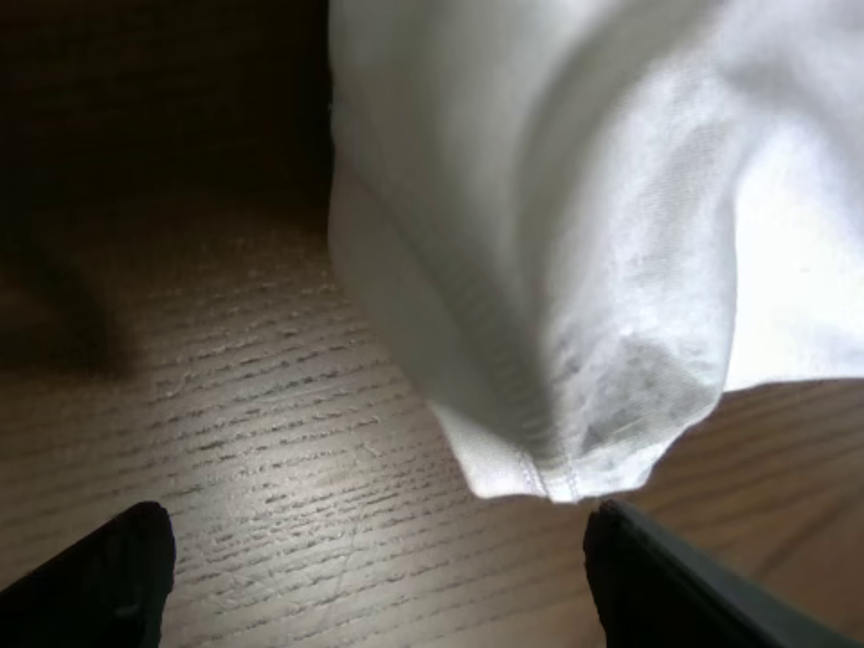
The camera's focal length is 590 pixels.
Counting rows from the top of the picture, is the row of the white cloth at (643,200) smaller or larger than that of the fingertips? smaller
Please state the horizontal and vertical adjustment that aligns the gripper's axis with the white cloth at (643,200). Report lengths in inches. 1.9 in to the right, 1.8 in up
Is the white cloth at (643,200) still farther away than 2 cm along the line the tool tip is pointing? yes
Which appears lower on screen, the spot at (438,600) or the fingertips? the spot at (438,600)
